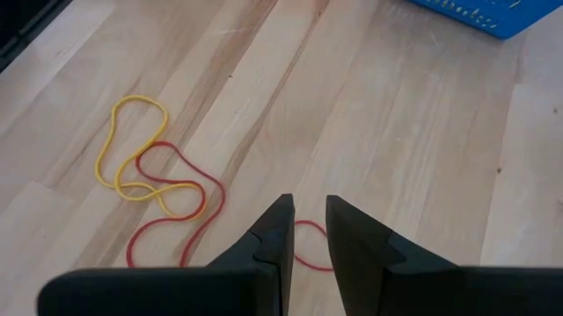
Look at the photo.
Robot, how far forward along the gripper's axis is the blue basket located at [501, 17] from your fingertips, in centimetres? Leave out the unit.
18.3
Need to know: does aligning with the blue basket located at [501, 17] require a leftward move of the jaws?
nope
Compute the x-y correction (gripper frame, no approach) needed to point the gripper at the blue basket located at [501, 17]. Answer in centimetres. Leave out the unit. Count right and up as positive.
[18.2, 8.6]
